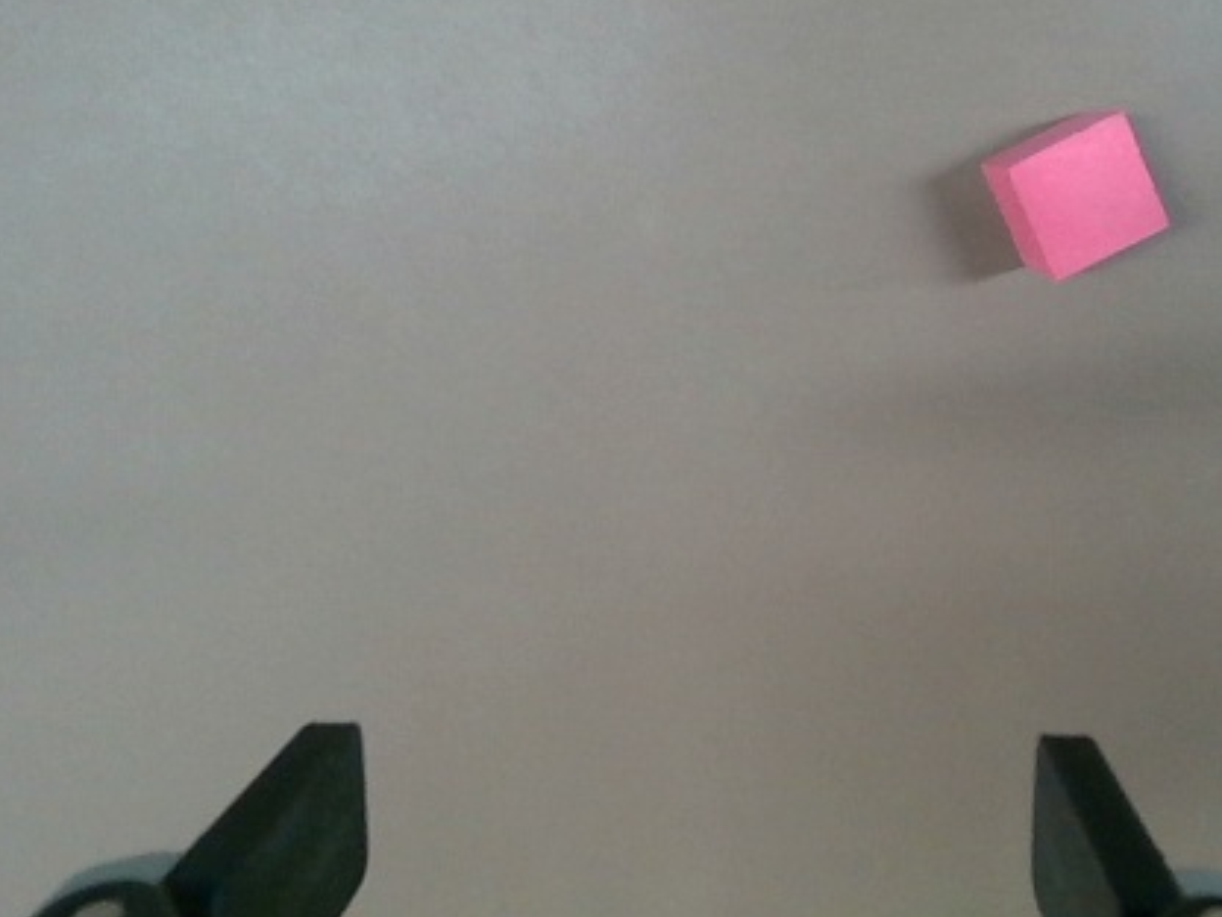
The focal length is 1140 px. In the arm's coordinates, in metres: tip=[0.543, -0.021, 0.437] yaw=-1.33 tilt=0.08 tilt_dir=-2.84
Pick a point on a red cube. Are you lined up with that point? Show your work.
Red cube: pixel (1073, 198)
Going straight down, the gripper lands at: (749, 343)
Gap right in the picture ≈ 0.152 m
Gap up in the picture ≈ 0.076 m
Picture right, in the arm's axes = (cos(yaw), sin(yaw)) = (cos(-1.33), sin(-1.33)) = (0.238, -0.971)
Picture up, in the arm's axes = (-sin(yaw), cos(yaw)) = (0.971, 0.238)
Move = gap right × picture right + gap up × picture up = 0.152 × (0.238, -0.971) + 0.076 × (0.971, 0.238) = (0.110, -0.130) m
Target = tip + move = (0.543, -0.021) + (0.110, -0.130) = (0.653, -0.151) m
Length of the move = √(0.110² + (-0.130)²) = 0.170 m
Lined up (within 0.02 m)? 0.170 ≥ 0.02, so no
